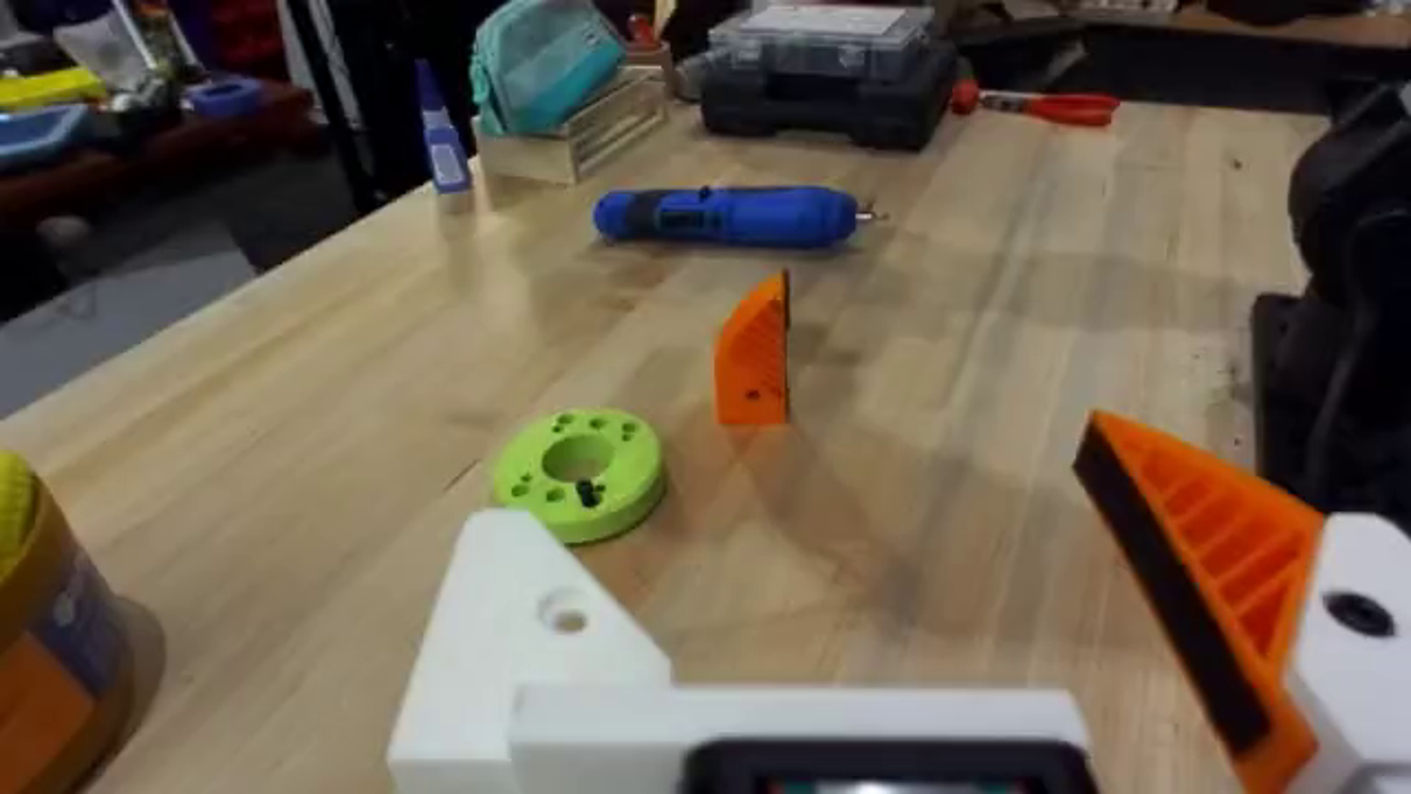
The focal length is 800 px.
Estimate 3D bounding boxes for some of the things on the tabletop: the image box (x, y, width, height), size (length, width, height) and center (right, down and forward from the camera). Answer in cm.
1. green round plastic disc: [494, 408, 172, 137], [8.5, 8.1, 2.9], [-6.1, 4.0, 41.8] cm

